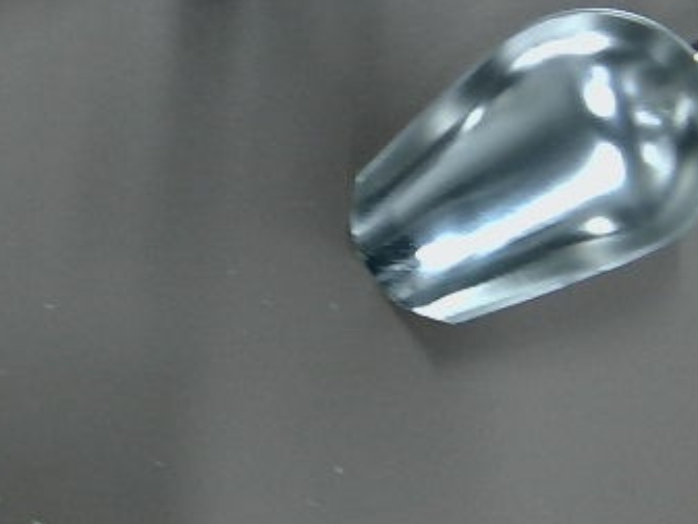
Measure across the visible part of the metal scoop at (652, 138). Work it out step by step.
Physical size ≈ 9.2 cm
Edges: (588, 10), (694, 222)
Size in the image = √((694 − 588)² + (222 − 10)²) = 237 px
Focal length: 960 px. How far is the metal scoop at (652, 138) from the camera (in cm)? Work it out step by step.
Depth = focal length × physical size / size in the image = 960 × 9.2 / 237 = 37.3 cm
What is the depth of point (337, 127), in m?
0.405
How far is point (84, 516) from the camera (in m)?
0.368
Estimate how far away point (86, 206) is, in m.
0.396
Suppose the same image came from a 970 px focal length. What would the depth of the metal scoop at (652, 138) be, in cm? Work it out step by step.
Depth = focal length × physical size / size in the image = 970 × 9.2 / 237 = 37.7 cm
